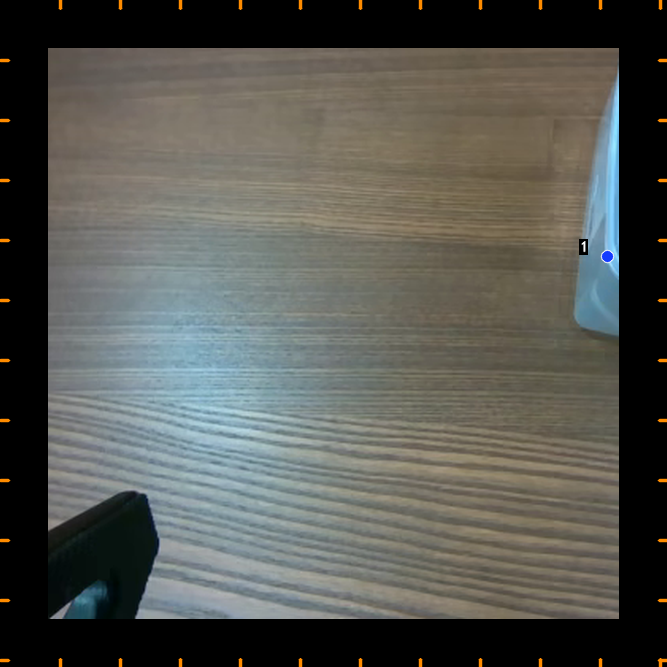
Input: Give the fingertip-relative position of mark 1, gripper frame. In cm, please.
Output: 9.0 centimetres to the right, then 0.4 centimetres up, then 14.8 centimetres forward
